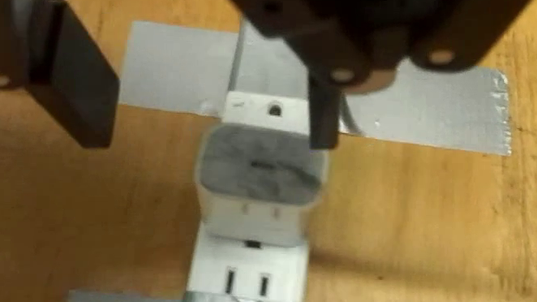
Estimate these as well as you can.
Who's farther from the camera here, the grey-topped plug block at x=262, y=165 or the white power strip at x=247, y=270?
the white power strip

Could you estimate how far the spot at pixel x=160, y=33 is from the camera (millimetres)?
approximately 297 mm

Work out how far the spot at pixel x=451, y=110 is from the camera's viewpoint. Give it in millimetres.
approximately 284 mm

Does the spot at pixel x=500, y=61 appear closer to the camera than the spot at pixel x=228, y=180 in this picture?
no

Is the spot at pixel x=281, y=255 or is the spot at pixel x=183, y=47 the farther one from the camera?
the spot at pixel x=183, y=47

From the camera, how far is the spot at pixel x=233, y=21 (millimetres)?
approximately 300 mm

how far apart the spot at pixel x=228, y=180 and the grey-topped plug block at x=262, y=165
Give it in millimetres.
approximately 12 mm

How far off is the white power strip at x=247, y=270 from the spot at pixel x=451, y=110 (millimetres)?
approximately 130 mm

